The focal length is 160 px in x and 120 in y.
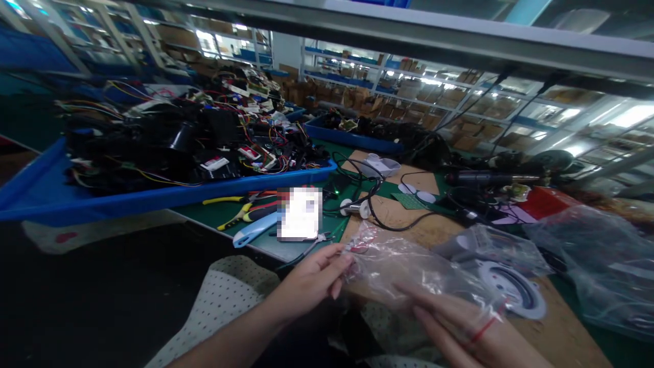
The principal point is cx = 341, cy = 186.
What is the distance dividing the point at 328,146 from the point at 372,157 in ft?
0.958

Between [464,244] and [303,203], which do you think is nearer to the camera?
[464,244]

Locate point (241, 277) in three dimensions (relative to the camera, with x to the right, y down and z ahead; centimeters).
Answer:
(-29.1, 35.0, 46.2)

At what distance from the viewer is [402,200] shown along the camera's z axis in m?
0.489

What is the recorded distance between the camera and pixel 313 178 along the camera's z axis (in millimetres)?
481

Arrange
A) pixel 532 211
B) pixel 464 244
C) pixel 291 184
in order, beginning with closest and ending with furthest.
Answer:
pixel 464 244 < pixel 291 184 < pixel 532 211

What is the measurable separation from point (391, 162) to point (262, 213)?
50.3cm

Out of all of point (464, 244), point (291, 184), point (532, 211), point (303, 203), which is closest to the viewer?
point (464, 244)

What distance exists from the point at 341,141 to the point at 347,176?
0.360 meters

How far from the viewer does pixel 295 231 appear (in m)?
0.329

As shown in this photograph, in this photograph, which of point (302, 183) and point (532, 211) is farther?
point (532, 211)

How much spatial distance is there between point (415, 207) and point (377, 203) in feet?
0.384

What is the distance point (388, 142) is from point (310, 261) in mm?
752

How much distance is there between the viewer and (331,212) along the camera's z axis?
1.339ft

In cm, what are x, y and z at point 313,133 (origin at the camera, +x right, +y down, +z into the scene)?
(-13.7, -34.6, 77.2)

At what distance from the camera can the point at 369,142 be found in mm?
785

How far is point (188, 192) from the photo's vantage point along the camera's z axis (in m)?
0.326

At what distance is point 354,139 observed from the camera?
784 millimetres

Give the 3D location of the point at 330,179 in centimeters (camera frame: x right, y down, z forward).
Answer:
(-3.6, -3.4, 51.8)

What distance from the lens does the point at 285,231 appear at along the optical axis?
32.3 centimetres

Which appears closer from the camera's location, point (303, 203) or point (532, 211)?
point (303, 203)

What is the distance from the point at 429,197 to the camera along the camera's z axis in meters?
0.555

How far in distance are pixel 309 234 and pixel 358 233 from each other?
113mm
